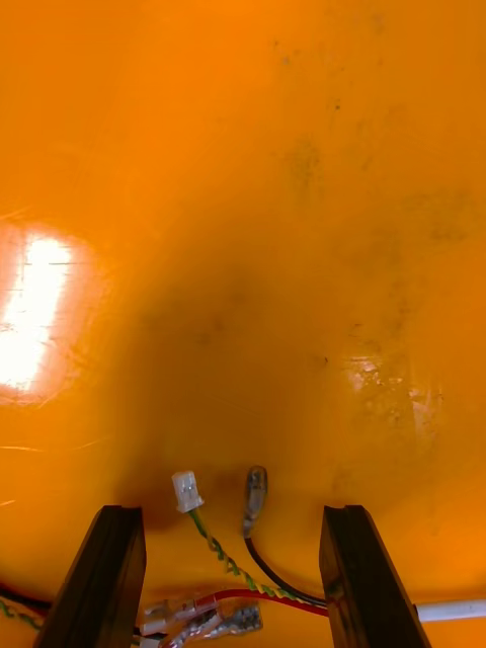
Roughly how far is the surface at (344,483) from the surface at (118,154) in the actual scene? approximately 91mm
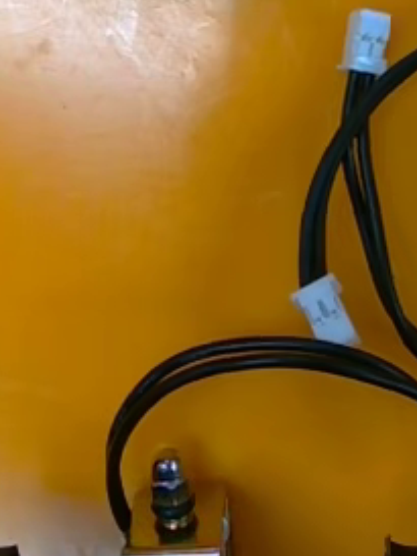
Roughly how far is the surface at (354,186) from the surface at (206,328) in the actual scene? approximately 29mm
